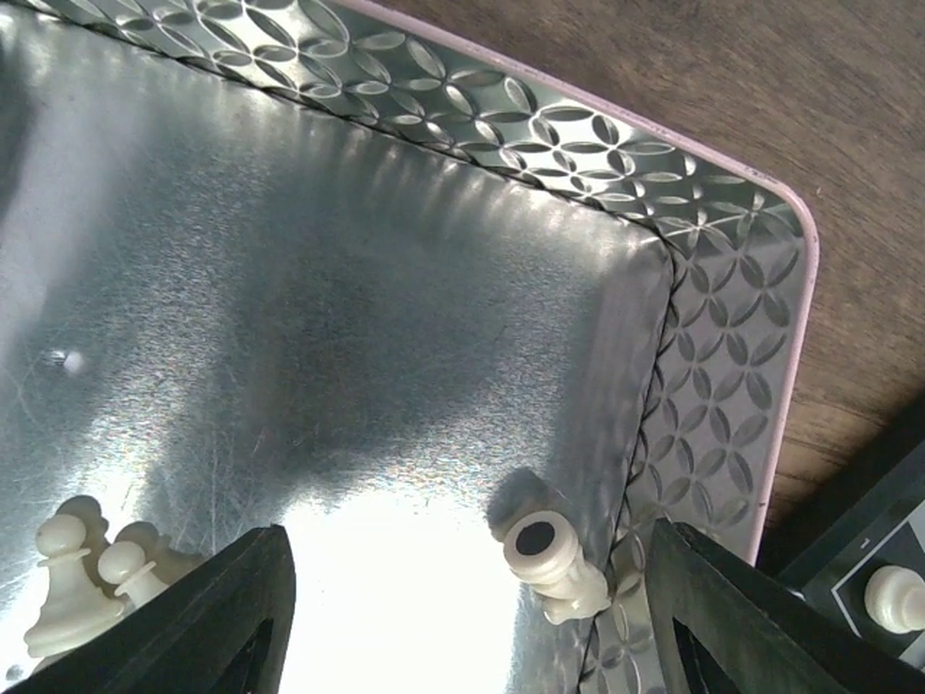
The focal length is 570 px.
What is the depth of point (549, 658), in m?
0.15
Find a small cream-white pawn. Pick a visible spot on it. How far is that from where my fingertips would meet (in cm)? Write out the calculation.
Where the fingertips would meet: pixel (471, 558), depth ≈ 9.5 cm
Small cream-white pawn: pixel (544, 553), depth ≈ 13.1 cm
Ahead = object depth - fingertip depth = 13.1 - 9.5 = 3.6 cm
Right of the fingertips ≈ 1.7 cm
Down from the fingertips ≈ 1.2 cm
Total distance = √(ahead² + right² + down²) = √(3.6² + 1.7² + 1.2²) = 4.2 cm
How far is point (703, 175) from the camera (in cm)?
11.2
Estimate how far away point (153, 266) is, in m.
0.12
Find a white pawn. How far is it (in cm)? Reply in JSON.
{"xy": [78, 613], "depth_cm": 11.0}
